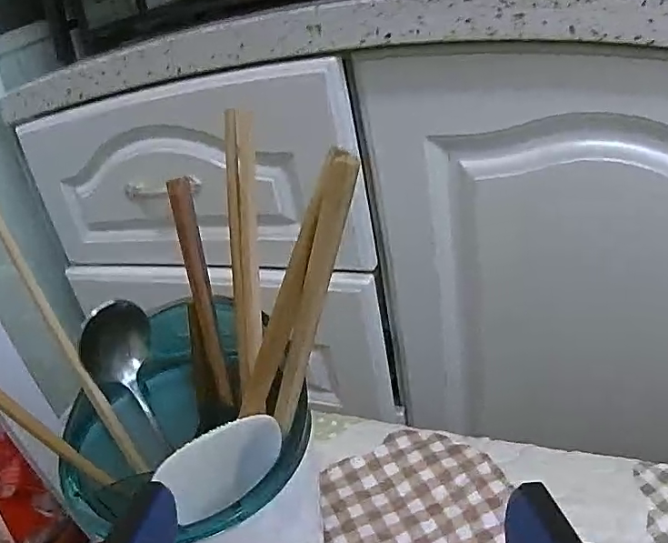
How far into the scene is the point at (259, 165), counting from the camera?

In this image, the depth of the point at (259, 165) is roughly 54.6 centimeters.

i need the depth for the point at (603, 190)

Along the camera's viewing axis, the point at (603, 190) is 44.7 centimeters out.

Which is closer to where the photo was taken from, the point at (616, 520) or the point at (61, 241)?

Out of the point at (616, 520) and the point at (61, 241), closest to the camera is the point at (616, 520).

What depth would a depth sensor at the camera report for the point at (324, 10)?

The point at (324, 10) sits 43.7 centimeters from the camera.

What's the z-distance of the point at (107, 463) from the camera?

Measured from the camera, the point at (107, 463) is 24.6 centimeters away.

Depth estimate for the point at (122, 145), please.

The distance from the camera to the point at (122, 145) comes out to 59.1 centimeters.

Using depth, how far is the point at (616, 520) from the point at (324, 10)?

The Euclidean distance from the point at (616, 520) to the point at (324, 10) measures 43.1 centimeters.

